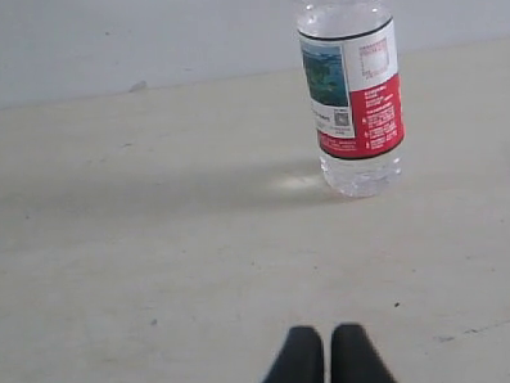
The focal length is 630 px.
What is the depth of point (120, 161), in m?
0.56
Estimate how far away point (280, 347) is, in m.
0.36
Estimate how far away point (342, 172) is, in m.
0.46
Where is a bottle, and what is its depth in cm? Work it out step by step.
Pixel: (344, 14)
Edge pixels: (303, 61), (396, 48)
Apparent size = sqrt((396 - 303)^2 + (61 - 48)^2) = 94 px
Actual size: about 6.1 cm
Depth = focal length * actual size / apparent size = 630 * 6.1 / 94 = 40.9 cm
